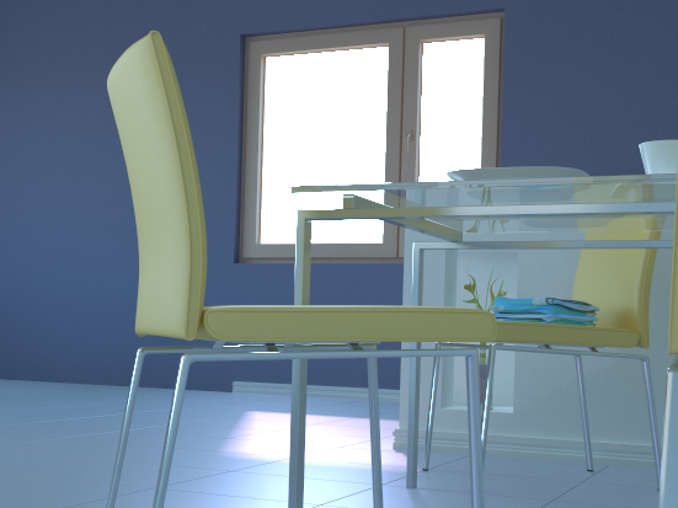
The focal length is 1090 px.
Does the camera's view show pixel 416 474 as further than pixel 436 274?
No

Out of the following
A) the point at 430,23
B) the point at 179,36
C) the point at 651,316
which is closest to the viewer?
the point at 651,316

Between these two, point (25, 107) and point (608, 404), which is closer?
point (608, 404)

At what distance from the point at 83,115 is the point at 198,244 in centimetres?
539

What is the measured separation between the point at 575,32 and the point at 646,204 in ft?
12.9

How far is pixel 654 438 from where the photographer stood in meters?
2.53

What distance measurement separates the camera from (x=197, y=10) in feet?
20.4

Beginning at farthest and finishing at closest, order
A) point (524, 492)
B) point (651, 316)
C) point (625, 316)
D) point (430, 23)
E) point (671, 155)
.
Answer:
1. point (430, 23)
2. point (651, 316)
3. point (625, 316)
4. point (524, 492)
5. point (671, 155)

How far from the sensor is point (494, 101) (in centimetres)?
557

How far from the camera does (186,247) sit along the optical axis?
1.32 m

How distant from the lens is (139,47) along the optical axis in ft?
4.43

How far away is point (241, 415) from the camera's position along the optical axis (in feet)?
14.4

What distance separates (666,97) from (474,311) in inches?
162

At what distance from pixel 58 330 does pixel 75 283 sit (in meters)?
0.30

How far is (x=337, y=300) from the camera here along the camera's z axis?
576cm

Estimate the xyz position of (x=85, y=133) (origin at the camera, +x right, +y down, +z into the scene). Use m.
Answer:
(-1.50, -0.71, 6.46)

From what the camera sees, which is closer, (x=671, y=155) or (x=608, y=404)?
(x=671, y=155)

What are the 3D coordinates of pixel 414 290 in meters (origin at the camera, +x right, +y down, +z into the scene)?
(0.17, 0.08, 2.46)

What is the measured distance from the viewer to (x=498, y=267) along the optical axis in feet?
11.7

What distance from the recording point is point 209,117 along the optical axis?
20.1 ft

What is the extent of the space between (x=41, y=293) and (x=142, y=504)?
466 cm

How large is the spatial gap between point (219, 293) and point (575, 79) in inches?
85.7

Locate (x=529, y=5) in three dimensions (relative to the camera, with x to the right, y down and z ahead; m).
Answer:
(0.93, -1.21, 5.50)
